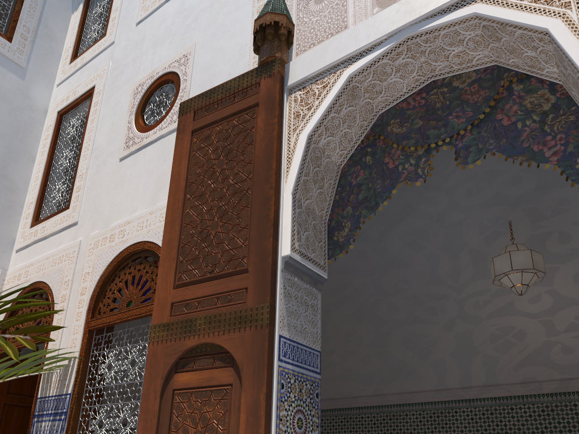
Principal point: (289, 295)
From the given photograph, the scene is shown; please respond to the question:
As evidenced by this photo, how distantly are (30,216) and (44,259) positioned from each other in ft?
1.71

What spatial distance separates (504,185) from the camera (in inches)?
153

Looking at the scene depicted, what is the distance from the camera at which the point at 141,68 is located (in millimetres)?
3052

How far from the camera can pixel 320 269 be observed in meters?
1.99

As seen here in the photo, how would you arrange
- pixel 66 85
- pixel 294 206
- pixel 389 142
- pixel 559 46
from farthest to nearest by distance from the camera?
pixel 66 85, pixel 389 142, pixel 294 206, pixel 559 46

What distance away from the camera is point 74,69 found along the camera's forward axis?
145 inches

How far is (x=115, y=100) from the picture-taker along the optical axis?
10.3ft

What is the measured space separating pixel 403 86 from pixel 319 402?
4.30 feet

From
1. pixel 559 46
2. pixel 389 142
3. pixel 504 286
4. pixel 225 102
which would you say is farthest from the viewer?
pixel 504 286

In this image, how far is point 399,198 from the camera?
174 inches

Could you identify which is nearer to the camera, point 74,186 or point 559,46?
point 559,46

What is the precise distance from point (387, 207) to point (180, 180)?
2658 mm

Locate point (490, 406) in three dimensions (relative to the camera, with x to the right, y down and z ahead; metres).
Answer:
(1.40, 0.77, 3.44)

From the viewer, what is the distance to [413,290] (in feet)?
13.3

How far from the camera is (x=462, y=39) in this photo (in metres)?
1.78

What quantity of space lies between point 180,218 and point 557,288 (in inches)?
105

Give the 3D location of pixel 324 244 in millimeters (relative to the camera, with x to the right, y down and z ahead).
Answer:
(147, -209, 2056)

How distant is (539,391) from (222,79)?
9.04ft

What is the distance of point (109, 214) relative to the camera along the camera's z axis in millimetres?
2721

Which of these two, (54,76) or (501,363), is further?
(54,76)

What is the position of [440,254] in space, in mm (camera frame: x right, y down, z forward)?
(1223, -335, 4020)

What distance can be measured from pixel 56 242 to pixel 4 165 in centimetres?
89

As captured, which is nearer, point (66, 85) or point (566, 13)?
point (566, 13)
